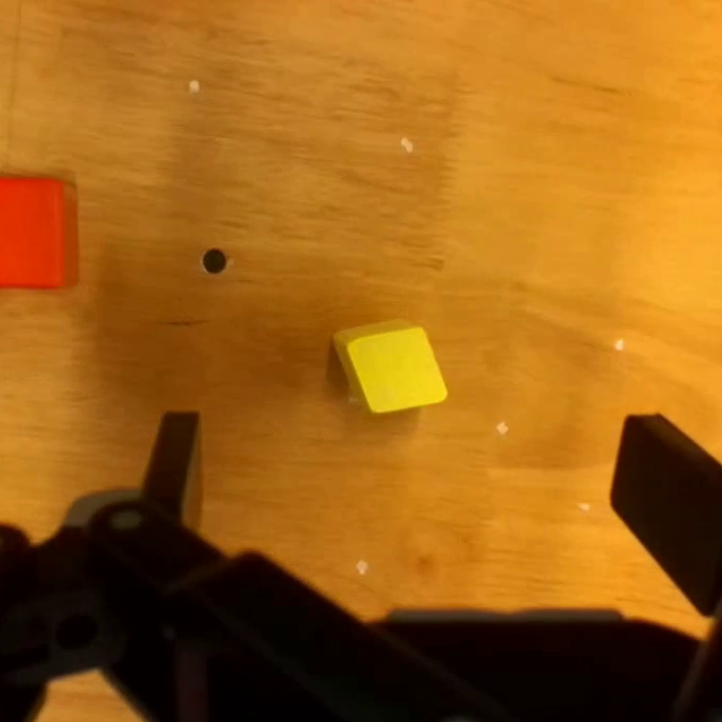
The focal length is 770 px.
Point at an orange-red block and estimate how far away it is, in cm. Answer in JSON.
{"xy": [14, 212], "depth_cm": 27.5}
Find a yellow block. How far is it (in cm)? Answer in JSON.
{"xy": [383, 351], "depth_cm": 30.3}
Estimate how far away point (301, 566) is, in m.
0.34
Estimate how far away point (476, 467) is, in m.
0.34
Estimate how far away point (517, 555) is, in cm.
34.5
